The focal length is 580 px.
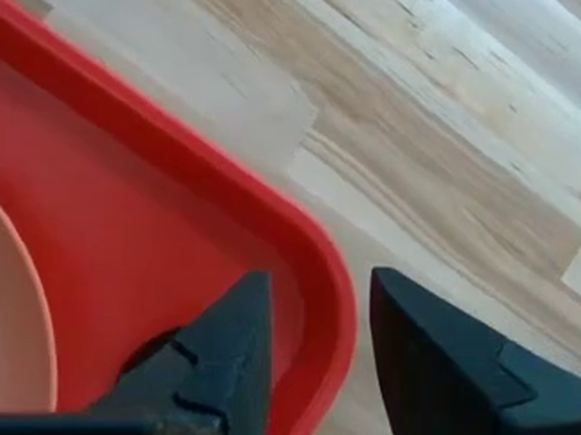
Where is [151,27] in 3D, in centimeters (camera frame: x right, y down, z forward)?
(-7.0, -9.6, 28.3)

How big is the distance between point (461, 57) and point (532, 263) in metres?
0.12

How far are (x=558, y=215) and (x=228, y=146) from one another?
0.20 metres

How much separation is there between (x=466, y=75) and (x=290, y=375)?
0.19m

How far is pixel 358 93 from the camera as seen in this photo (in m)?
0.31

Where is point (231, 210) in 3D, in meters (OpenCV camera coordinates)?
(-0.029, -0.004, 0.287)

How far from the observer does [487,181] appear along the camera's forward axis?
1.075 ft

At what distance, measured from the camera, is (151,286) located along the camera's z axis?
0.28m

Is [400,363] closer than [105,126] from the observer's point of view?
Yes

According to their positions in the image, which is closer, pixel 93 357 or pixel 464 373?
pixel 464 373

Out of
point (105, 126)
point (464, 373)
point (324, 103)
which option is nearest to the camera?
point (464, 373)

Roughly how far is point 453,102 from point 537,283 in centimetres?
11.4

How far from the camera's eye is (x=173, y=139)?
266 millimetres

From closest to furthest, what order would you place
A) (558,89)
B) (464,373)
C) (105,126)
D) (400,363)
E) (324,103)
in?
(464,373)
(400,363)
(105,126)
(324,103)
(558,89)

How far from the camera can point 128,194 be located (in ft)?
0.92

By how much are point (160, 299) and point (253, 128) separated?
98 mm

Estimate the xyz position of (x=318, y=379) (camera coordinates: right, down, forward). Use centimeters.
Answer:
(1.3, 7.8, 28.3)

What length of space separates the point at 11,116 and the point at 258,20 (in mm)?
131

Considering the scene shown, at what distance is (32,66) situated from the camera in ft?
0.86

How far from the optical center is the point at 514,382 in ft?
0.22

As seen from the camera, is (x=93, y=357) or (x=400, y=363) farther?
(x=93, y=357)

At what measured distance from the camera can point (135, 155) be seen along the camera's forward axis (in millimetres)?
280

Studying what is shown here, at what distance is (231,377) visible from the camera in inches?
2.56
